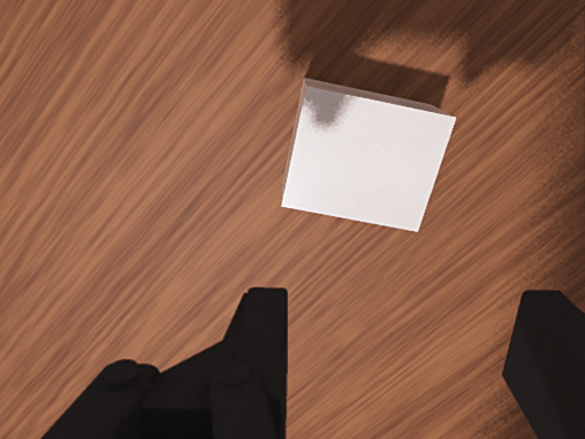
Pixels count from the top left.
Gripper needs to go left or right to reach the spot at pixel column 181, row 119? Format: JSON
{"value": "left"}
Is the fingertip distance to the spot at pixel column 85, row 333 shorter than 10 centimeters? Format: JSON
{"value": false}
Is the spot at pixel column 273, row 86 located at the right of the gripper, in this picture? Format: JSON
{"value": false}
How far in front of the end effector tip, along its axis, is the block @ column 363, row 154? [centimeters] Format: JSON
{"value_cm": 8.9}
